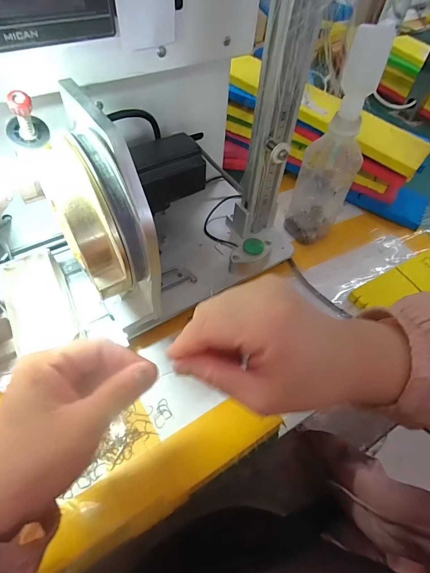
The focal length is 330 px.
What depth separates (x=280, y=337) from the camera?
0.156 metres

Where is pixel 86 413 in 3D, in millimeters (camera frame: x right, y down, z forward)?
(-66, 66, 171)

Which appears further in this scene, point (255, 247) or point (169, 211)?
point (169, 211)

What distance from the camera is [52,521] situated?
201 mm

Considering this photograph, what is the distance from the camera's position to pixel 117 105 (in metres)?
0.348

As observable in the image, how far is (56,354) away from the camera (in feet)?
0.602

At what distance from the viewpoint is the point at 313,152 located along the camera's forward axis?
373 millimetres

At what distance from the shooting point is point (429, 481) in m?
0.486

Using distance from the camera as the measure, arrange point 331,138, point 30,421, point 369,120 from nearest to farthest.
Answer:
1. point 30,421
2. point 331,138
3. point 369,120

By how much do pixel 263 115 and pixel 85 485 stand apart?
360mm

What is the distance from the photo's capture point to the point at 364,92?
1.085 feet

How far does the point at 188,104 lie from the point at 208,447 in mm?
373

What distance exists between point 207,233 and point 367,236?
22.8 cm

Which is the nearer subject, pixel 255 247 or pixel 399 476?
pixel 255 247

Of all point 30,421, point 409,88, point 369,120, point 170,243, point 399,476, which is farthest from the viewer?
point 409,88

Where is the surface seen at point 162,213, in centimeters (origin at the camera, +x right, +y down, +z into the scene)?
(-7.0, -9.7, 44.2)

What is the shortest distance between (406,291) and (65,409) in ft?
1.248

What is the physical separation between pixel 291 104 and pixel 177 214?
0.194 m

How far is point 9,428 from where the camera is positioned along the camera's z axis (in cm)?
16.6

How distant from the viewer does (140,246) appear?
0.220 m

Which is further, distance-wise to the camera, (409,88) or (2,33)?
(409,88)

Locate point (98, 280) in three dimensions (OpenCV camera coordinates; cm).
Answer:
(-7.8, -0.4, 22.4)

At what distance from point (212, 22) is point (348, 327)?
300 mm
